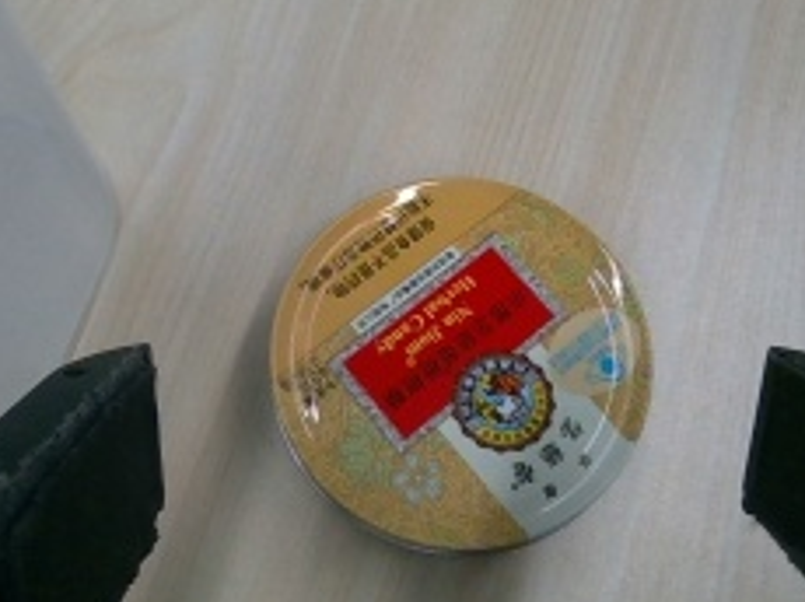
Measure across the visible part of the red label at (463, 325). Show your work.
Physical size ≈ 3.6 cm
Opposite edges: (374, 400), (520, 279)
Size in pixels = √((520 − 374)² + (400 − 279)²) = 190 px
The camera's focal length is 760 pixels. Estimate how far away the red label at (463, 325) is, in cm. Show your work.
Distance from the camera = focal length × physical size ÷ size in pixels = 760 × 3.6 ÷ 190 = 14.4 cm
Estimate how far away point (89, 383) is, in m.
0.084
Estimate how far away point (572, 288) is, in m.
0.143
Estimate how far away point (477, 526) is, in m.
0.131
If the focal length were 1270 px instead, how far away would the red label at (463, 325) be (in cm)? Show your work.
Distance from the camera = focal length × physical size ÷ size in pixels = 1270 × 3.6 ÷ 190 = 24.1 cm
